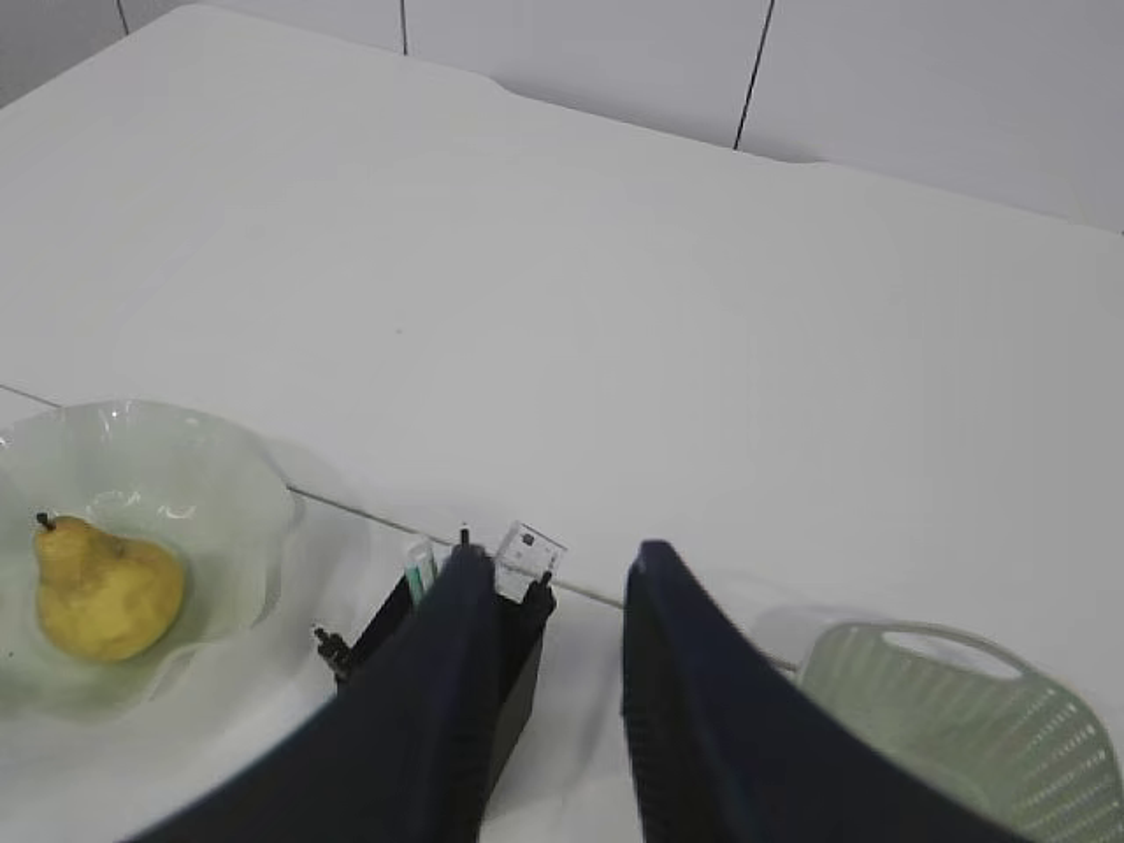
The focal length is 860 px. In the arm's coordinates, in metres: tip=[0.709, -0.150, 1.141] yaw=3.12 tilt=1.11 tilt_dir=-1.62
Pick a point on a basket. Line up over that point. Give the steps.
Basket: pixel (1008, 745)
Spot straight below the gripper: below the image
Error right in the image ≈ 0.261 m
Error up in the image ≈ 0.079 m
Image right, in the arm's axes = (cos(yaw), sin(yaw)) = (cos(3.12), sin(3.12)) = (-1.000, 0.022)
Image up, in the arm's axes = (-sin(yaw), cos(yaw)) = (-0.022, -1.000)
Move = error right × image right + error up × image up = 0.261 × (-1.000, 0.022) + 0.079 × (-0.022, -1.000) = (-0.263, -0.073) m
Goal = tip + move = (0.709, -0.150) + (-0.263, -0.073) = (0.446, -0.223) m
Distance to move = √((-0.263)² + (-0.073)²) = 0.273 m
Lined up before moving (within 0.02 m)? 0.273 ≥ 0.02, so no
